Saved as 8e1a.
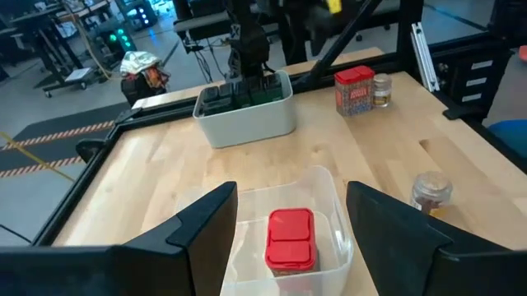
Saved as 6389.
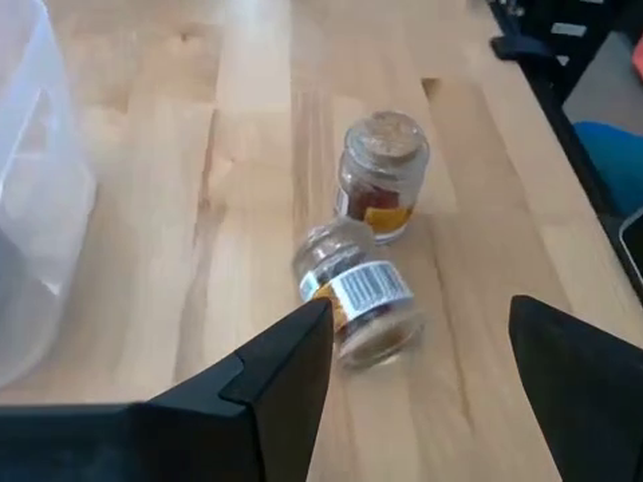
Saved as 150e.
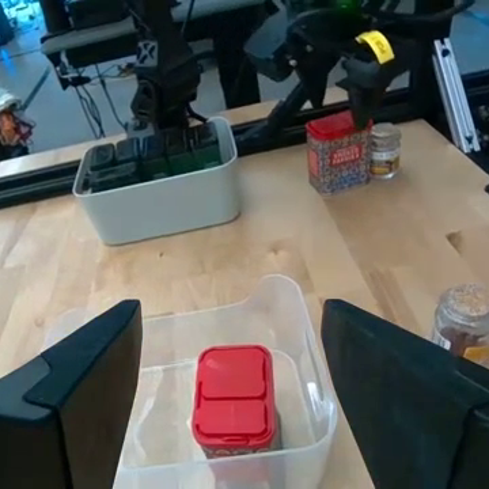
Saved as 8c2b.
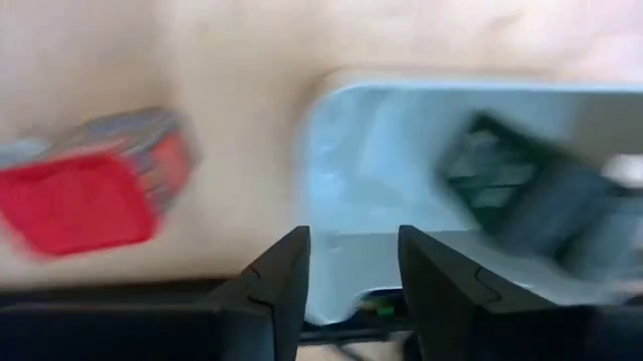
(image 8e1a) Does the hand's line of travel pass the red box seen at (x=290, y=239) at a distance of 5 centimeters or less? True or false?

false

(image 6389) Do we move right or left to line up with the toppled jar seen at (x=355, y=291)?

left

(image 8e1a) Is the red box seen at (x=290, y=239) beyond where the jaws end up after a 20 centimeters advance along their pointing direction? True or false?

false

